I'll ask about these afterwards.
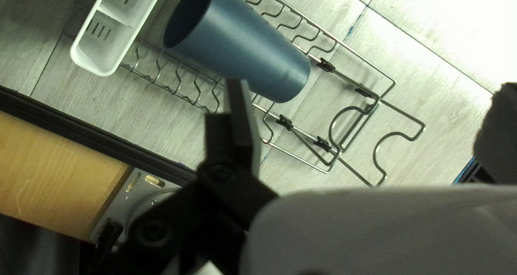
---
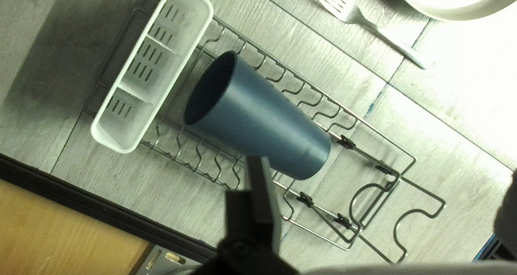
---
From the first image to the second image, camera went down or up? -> Up.
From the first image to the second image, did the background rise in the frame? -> No.
